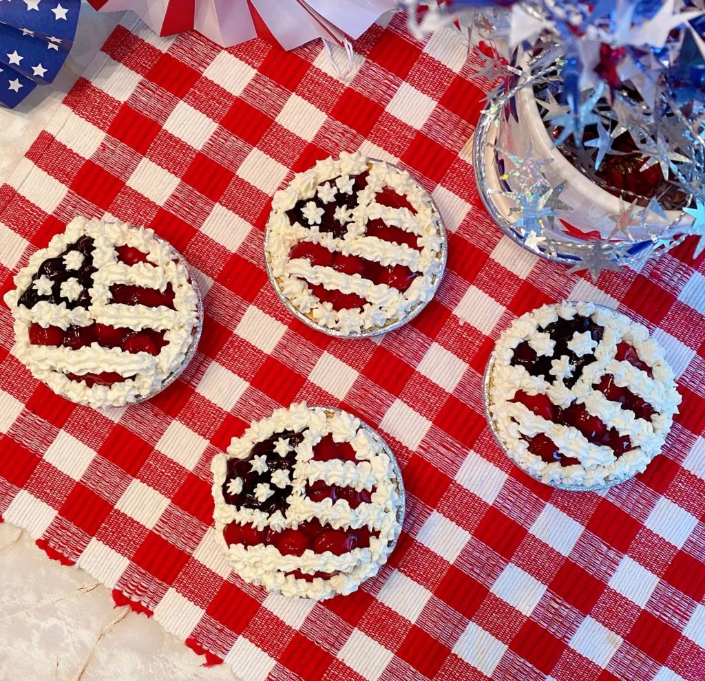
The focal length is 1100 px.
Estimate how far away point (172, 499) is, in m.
0.749
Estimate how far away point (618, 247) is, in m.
0.651
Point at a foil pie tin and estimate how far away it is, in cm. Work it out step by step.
Position in the image: (503, 447)
Endpoints: (489, 358), (581, 491)
Size in pixels = √((581 - 489)² + (491 - 358)²) = 162 px
Real size ≈ 10.6 cm
Depth = focal length × real size / size in pixels = 1100 × 10.6 / 162 = 72.0 cm
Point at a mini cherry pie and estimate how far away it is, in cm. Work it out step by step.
Position in the image: (307, 503)
Endpoints: (248, 430), (368, 578)
Size in pixels = √((368 - 248)² + (578 - 430)²) = 191 px
Real size ≈ 12.2 cm
Depth = focal length × real size / size in pixels = 1100 × 12.2 / 191 = 70.3 cm
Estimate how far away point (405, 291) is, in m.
0.715
